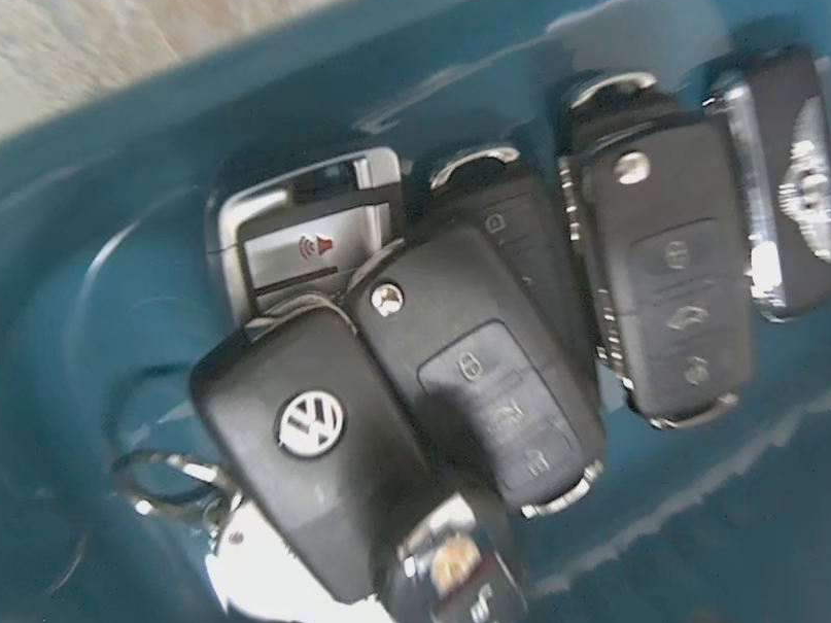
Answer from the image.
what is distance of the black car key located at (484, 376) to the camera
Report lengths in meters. 0.134 meters
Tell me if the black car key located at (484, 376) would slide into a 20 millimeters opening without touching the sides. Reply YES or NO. NO
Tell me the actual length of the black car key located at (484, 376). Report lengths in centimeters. 6.3 centimeters
